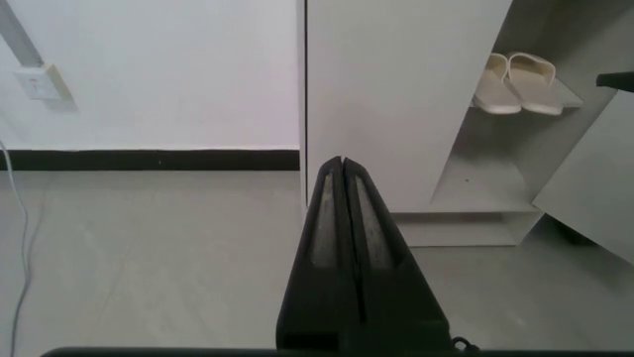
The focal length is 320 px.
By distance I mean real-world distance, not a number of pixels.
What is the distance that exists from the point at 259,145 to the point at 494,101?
1.507 feet

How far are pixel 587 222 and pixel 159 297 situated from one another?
68.7cm

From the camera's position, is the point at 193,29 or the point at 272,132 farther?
the point at 272,132

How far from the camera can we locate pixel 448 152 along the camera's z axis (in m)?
0.451

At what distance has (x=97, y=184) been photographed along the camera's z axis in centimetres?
71.4

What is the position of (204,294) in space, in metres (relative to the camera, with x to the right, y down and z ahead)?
(-0.195, 0.195, 0.563)

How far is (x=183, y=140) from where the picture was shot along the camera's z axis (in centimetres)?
69.6

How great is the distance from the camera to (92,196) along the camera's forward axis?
69.2 centimetres

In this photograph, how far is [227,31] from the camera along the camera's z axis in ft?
1.791

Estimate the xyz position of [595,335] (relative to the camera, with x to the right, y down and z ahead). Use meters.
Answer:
(0.466, 0.256, 0.534)

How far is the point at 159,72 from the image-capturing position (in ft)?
1.947

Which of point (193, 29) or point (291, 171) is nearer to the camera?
point (193, 29)

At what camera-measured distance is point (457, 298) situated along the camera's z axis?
0.571m

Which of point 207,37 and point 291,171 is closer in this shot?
point 207,37

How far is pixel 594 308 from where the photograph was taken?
564 mm

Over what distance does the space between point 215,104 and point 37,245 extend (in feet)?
1.443

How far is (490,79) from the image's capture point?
474 mm

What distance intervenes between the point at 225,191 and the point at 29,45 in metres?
0.421

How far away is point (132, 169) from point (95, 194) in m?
0.091

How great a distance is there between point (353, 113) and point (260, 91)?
289 millimetres

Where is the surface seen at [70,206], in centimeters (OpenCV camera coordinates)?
(-52.0, 5.2, 67.8)
